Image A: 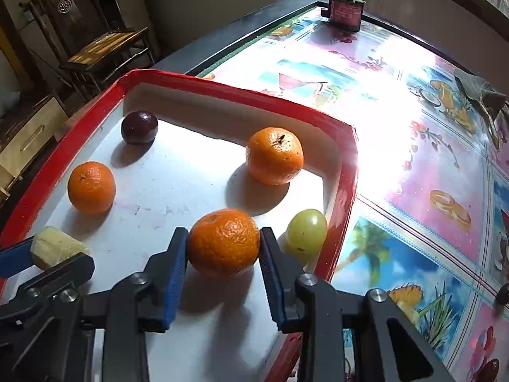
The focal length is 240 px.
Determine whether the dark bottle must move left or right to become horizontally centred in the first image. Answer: left
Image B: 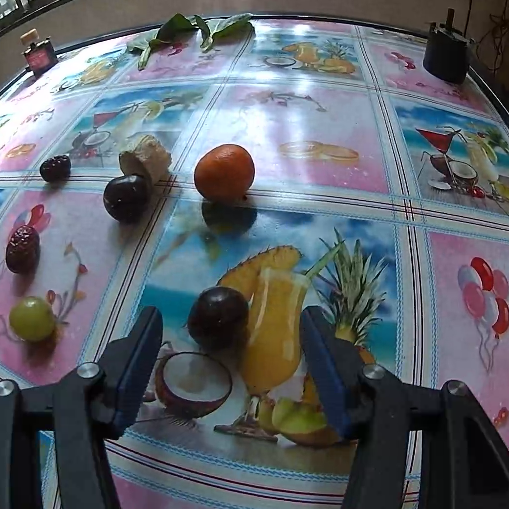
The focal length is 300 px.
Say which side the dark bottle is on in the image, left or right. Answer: left
